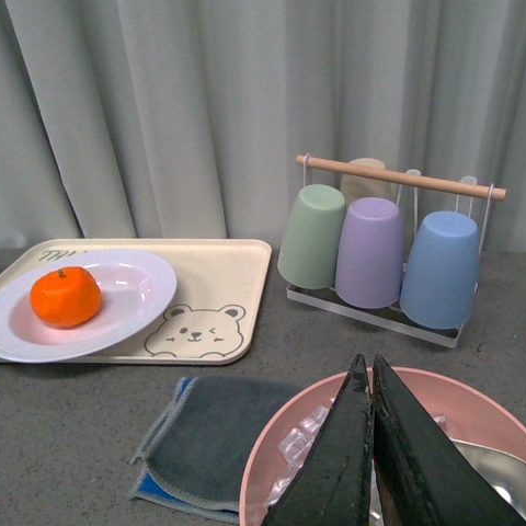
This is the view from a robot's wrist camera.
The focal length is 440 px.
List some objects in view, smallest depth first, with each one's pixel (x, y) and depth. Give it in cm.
1. clear plastic ice cube: [295, 446]; 31.3 cm
2. dark gray cloth: [197, 450]; 38.6 cm
3. blue cup: [438, 285]; 43.5 cm
4. purple cup: [369, 265]; 46.3 cm
5. green cup: [308, 253]; 50.0 cm
6. orange fruit: [64, 297]; 50.9 cm
7. cup drying rack: [391, 318]; 53.2 cm
8. beige cup: [354, 187]; 55.8 cm

